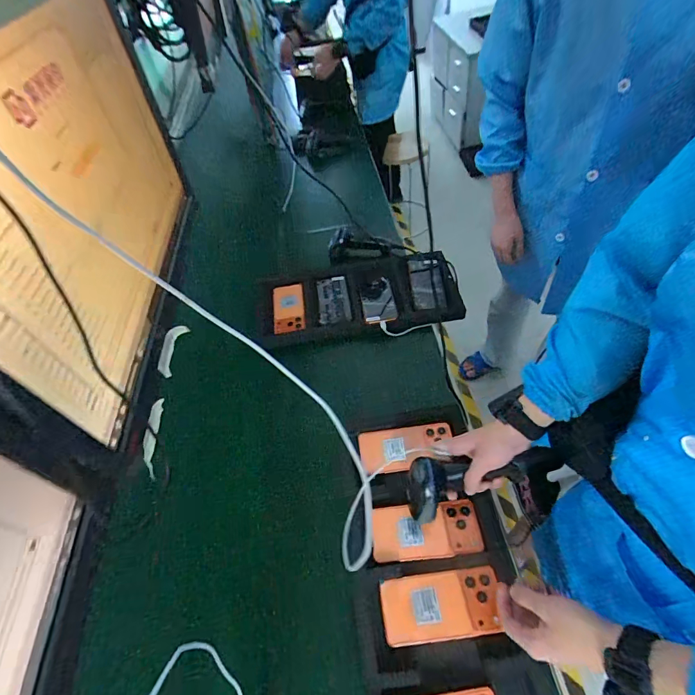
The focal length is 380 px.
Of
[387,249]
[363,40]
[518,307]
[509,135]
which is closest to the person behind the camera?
[509,135]

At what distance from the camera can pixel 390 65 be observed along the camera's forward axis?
120.1 cm

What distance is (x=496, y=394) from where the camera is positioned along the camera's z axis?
1.507 m

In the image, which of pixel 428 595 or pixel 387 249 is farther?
pixel 387 249

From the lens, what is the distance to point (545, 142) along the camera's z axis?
756 millimetres

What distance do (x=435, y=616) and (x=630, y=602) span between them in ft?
0.749

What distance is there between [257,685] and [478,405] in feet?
4.048

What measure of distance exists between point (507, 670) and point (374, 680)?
16.3 centimetres

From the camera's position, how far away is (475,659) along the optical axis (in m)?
0.478

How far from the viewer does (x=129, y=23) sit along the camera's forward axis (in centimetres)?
64.8

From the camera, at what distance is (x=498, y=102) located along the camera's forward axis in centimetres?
73.4

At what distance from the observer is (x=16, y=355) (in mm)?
199

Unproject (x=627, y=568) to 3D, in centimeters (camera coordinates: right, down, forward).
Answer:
(30.9, 24.4, 42.2)

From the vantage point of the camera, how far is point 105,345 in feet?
0.895

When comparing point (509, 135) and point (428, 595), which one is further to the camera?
point (509, 135)

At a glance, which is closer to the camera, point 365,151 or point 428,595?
point 428,595

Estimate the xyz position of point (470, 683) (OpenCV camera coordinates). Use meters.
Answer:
(0.149, 0.407, 0.465)

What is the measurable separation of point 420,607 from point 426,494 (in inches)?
5.93

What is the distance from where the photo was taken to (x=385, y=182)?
5.552 feet

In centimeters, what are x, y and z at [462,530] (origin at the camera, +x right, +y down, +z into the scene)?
(17.0, 27.1, 56.8)

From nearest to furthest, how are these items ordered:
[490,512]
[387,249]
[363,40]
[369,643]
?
[369,643]
[490,512]
[387,249]
[363,40]

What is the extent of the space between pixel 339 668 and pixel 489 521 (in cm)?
27.8

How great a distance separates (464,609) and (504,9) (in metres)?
0.908
